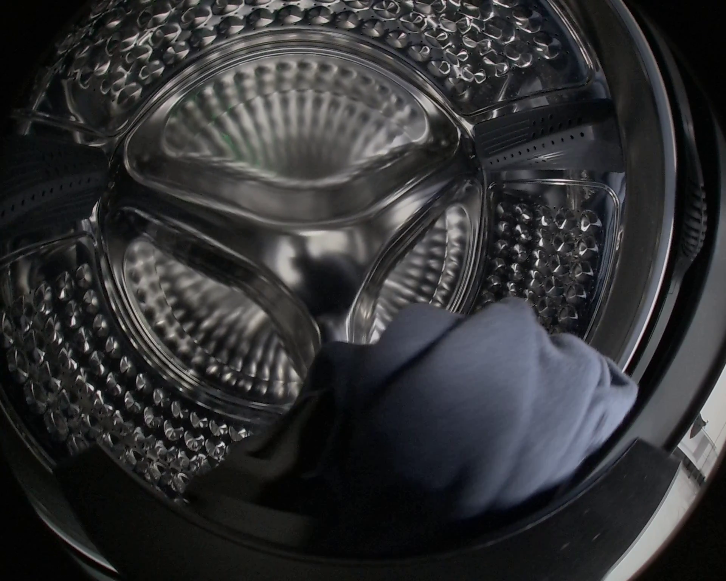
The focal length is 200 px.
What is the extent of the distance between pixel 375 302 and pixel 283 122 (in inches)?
7.82

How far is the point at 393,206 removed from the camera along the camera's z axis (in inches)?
7.47

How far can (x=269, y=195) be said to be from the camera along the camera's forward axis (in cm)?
15.0

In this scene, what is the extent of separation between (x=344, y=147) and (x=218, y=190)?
120 mm

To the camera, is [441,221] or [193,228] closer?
[193,228]

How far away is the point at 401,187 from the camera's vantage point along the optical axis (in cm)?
18.9

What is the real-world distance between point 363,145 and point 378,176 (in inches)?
1.38

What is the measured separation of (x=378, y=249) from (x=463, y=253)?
163 millimetres

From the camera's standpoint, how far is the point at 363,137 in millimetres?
166

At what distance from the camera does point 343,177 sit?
0.540 ft

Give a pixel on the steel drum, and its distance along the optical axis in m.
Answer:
(286,151), 0.143 m

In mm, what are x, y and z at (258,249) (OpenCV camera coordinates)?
(-95, -36, 165)

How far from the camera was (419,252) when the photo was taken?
0.778ft

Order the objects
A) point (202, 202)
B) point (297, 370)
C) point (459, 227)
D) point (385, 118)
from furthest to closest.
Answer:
point (459, 227)
point (297, 370)
point (385, 118)
point (202, 202)

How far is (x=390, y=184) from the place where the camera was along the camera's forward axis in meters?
0.183

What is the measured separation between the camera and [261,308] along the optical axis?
0.602 feet

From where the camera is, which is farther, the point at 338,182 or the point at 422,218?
the point at 422,218

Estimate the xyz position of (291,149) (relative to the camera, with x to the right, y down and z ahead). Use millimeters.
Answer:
(-62, -122, 144)
